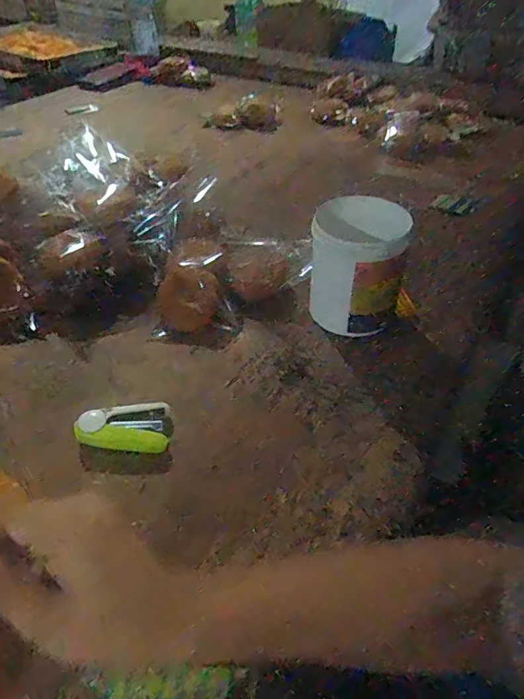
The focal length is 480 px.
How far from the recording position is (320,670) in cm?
33.0

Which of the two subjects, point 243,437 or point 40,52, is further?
point 40,52

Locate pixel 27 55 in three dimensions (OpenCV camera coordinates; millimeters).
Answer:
(-863, -1082, 1764)

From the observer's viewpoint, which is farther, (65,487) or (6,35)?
(6,35)

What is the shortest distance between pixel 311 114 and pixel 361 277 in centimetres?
65.6

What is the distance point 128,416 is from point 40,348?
0.511ft

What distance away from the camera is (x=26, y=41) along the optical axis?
1.775 metres

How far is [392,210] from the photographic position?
1.757ft

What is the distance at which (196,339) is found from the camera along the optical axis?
21.83 inches

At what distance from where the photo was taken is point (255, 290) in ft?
1.947

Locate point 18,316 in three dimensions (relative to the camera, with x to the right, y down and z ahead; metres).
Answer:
(-0.282, -0.038, 0.556)

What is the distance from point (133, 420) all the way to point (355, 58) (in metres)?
0.938

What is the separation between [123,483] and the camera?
424mm

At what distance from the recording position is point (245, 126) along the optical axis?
100.8 centimetres

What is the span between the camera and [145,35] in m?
1.206

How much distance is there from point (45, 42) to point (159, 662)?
2111 millimetres

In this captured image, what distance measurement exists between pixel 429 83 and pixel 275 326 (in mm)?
806

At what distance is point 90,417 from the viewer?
0.453 meters

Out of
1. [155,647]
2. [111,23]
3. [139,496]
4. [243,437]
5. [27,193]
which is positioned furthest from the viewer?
[111,23]

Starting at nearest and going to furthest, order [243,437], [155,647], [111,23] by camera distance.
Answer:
[155,647]
[243,437]
[111,23]

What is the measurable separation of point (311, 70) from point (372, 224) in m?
0.698

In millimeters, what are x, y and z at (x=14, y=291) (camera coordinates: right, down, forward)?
(-292, -68, 565)

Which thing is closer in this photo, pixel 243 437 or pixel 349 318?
pixel 243 437
